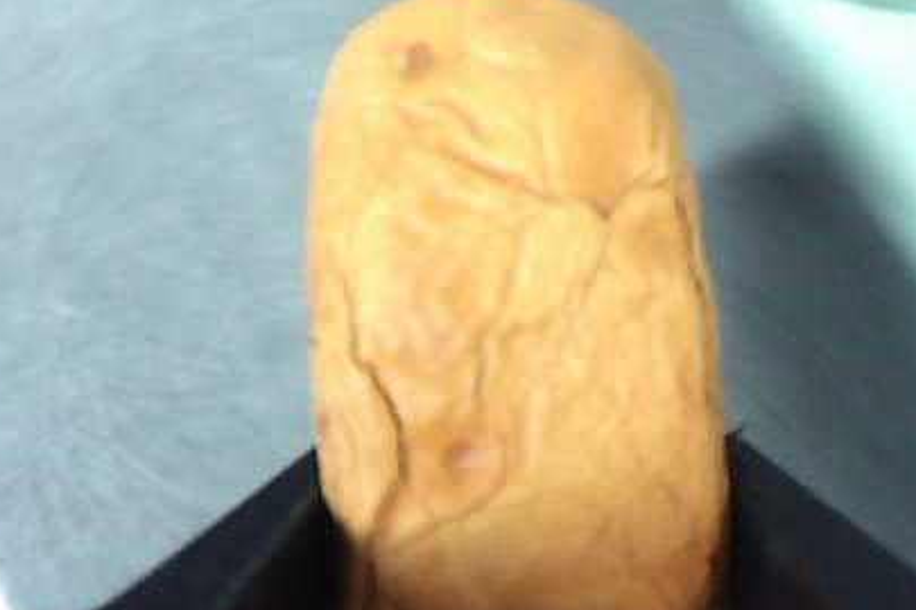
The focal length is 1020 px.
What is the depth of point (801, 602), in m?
0.09
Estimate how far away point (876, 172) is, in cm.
17.2
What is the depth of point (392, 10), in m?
0.12
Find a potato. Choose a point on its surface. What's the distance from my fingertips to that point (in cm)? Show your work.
Where the fingertips would meet: pixel (532, 473), depth ≈ 12.3 cm
Potato: pixel (514, 324), depth ≈ 9.9 cm
Forward = object depth - fingertip depth = 9.9 - 12.3 = -2.4 cm
Right of the fingertips ≈ -0.2 cm
Down from the fingertips ≈ -2.0 cm
Total distance = √(forward² + right² + down²) = √((-2.4)² + (-0.2)² + (-2.0)²) = 3.1 cm
